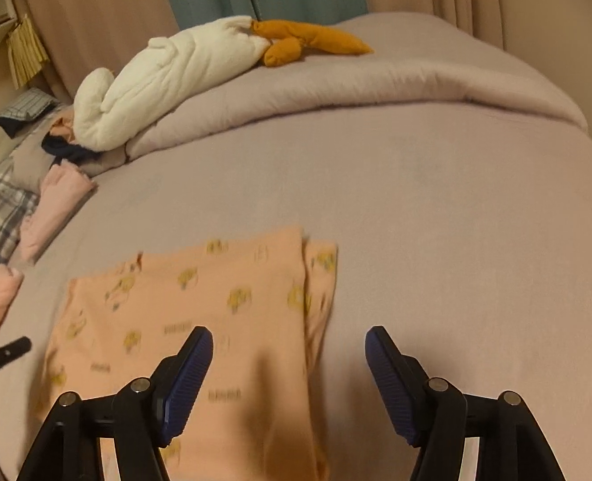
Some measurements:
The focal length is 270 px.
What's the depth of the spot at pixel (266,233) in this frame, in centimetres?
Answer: That's 29.6 centimetres.
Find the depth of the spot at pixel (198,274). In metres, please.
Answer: It's about 0.276 metres away.
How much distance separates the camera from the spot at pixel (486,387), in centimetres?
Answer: 14.4 centimetres from the camera.
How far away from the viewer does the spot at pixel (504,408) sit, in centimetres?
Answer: It's roughly 5.4 centimetres from the lens.
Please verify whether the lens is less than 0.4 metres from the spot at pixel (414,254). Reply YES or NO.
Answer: YES
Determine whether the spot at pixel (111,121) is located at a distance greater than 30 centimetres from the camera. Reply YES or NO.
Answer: YES
